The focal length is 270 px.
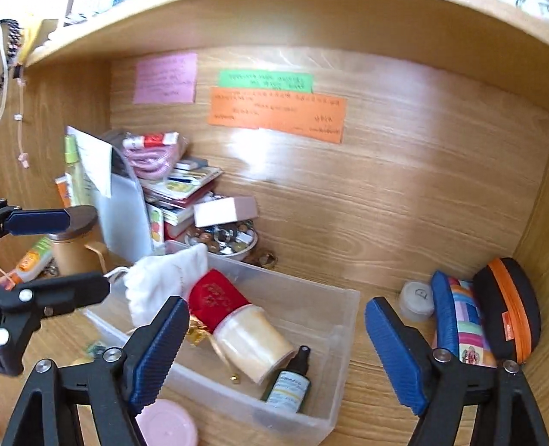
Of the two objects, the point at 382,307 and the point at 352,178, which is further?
the point at 352,178

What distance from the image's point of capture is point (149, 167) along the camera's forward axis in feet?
1.165

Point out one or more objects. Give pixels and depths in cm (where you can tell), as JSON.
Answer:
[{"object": "pink round case", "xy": [168, 433], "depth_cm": 15.2}, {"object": "red pouch", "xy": [215, 297], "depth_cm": 27.8}, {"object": "white face mask", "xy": [163, 286], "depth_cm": 27.0}, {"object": "blue pouch", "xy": [456, 321], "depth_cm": 25.2}, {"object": "small spray bottle", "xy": [290, 381], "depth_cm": 20.7}, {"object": "black-orange case", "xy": [508, 308]}]

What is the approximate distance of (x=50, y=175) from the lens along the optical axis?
14.15 inches

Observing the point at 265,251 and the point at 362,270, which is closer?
the point at 362,270

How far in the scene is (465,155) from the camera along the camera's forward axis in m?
0.283

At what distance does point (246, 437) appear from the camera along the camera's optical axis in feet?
0.624

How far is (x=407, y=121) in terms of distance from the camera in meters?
0.298

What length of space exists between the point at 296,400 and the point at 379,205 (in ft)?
0.909

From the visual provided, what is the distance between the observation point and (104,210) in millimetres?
393

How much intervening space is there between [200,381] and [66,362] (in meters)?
0.204

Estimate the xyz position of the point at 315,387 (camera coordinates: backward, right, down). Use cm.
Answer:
(-24.7, 4.4, 17.8)

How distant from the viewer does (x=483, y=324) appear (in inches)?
9.29

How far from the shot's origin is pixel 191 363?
0.260 m

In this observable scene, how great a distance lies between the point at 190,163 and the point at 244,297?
0.730 ft

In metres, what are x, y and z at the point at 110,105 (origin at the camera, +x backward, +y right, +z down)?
(-0.449, -0.348, -0.253)

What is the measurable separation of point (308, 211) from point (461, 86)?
0.962 feet

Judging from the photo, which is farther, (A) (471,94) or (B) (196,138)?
(B) (196,138)
